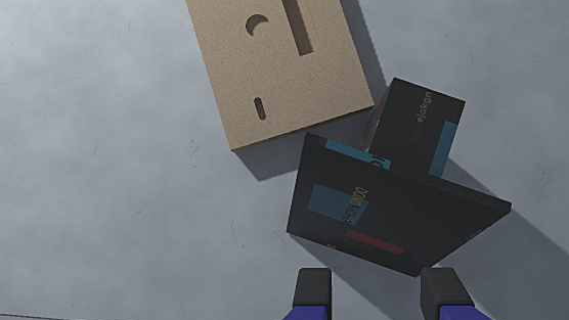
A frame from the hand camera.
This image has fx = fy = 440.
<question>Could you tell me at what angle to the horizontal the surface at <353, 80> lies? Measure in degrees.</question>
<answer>0</answer>
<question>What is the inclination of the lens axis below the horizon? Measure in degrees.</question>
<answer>83</answer>
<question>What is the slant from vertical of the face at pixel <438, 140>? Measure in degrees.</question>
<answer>90</answer>
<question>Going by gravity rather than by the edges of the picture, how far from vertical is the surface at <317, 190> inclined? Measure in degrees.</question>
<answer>24</answer>
